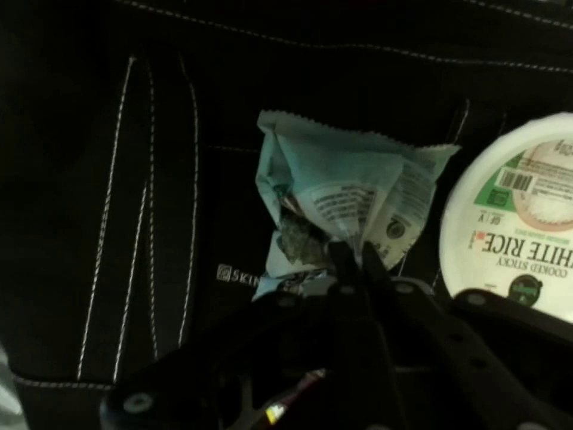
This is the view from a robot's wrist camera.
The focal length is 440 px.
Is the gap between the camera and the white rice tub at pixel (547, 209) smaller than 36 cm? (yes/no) yes
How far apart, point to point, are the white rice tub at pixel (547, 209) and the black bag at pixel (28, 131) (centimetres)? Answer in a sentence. It comes to 33.0 cm.
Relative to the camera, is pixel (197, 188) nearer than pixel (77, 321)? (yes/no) yes
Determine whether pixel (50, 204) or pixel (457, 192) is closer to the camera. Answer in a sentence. Pixel (457, 192) is the nearer one.
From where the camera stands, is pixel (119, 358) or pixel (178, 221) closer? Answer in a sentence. Pixel (178, 221) is closer.
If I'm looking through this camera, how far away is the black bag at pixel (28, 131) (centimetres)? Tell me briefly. Around 28.5 cm.
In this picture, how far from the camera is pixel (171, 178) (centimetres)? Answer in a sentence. It's roughly 26.0 cm from the lens.
